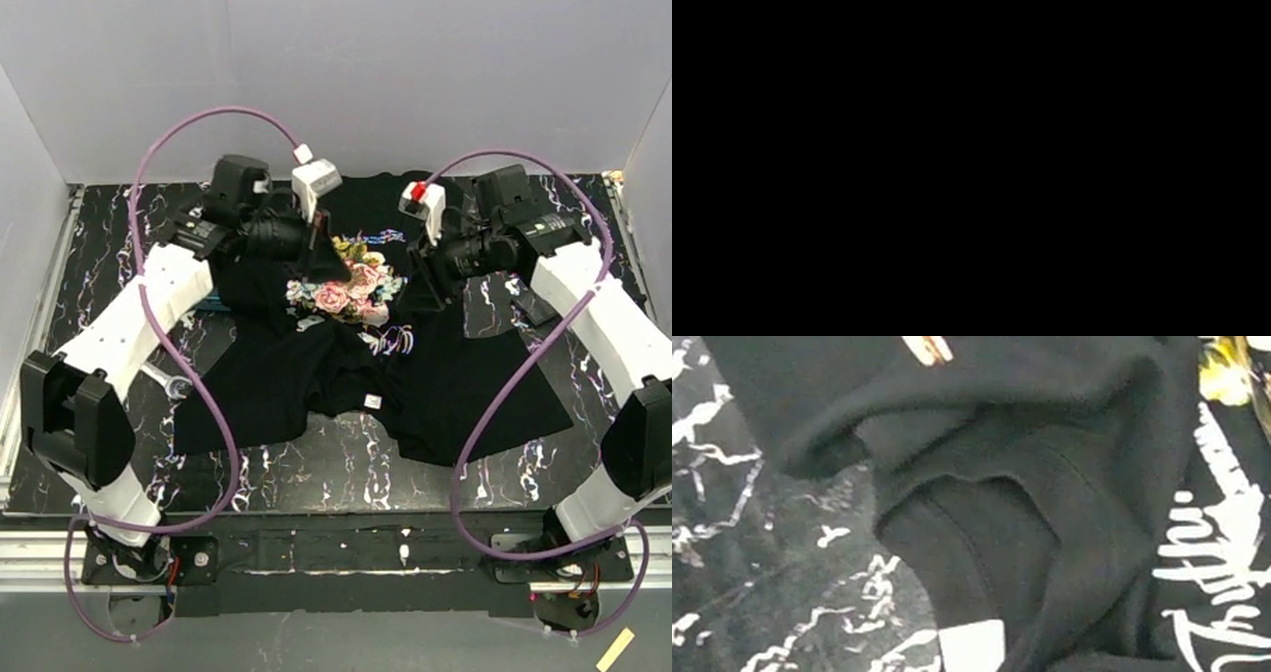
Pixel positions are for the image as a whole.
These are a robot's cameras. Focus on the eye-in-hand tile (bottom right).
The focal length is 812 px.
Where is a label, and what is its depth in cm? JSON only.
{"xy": [971, 656], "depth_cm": 36.0}
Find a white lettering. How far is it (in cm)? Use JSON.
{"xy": [1238, 624], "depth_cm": 32.5}
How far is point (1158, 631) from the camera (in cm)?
32.9
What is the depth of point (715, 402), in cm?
41.7
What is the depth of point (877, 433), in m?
0.346
